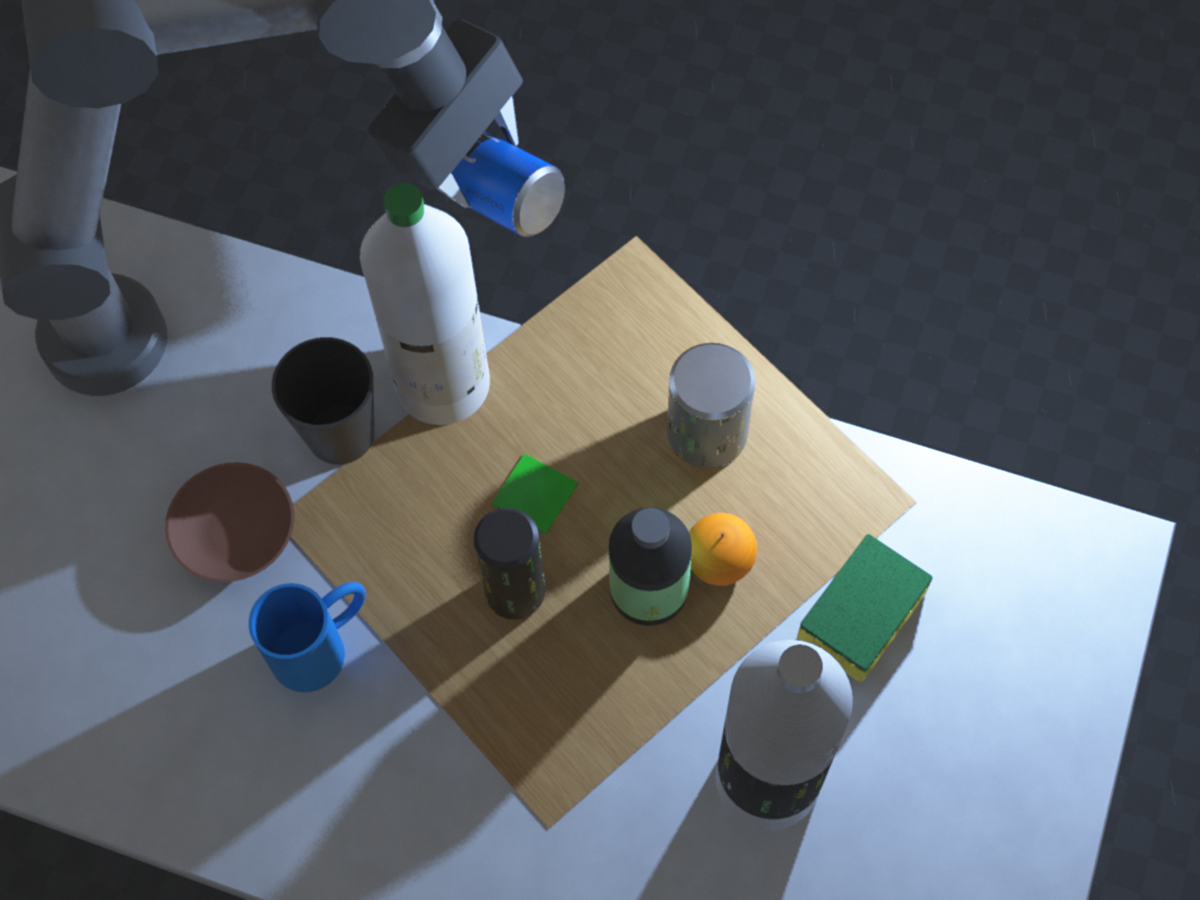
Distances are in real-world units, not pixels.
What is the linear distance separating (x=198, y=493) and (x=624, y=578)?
1.331 feet

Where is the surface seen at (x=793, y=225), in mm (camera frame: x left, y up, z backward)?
(-266, 308, -2416)

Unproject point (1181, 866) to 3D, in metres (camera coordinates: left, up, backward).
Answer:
(-0.676, -0.485, -2.047)

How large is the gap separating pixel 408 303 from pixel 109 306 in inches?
12.71

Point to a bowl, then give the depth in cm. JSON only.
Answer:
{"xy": [229, 522], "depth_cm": 157.3}

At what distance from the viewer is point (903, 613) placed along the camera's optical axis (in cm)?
149.3

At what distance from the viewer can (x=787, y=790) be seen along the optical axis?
52.45 inches

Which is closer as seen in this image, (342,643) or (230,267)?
(342,643)

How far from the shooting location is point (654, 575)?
1433 millimetres

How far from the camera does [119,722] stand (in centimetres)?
150.4

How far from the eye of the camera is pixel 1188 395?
2.299m

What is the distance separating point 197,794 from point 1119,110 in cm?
166.1

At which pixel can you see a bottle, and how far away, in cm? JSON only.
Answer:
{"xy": [649, 566], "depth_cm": 142.9}

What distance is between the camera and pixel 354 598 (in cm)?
150.2

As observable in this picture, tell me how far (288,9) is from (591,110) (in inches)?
49.23

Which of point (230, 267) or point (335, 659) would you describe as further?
point (230, 267)

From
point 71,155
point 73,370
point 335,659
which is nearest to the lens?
point 71,155

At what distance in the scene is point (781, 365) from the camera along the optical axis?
7.634 ft

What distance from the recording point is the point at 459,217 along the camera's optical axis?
95.66 inches
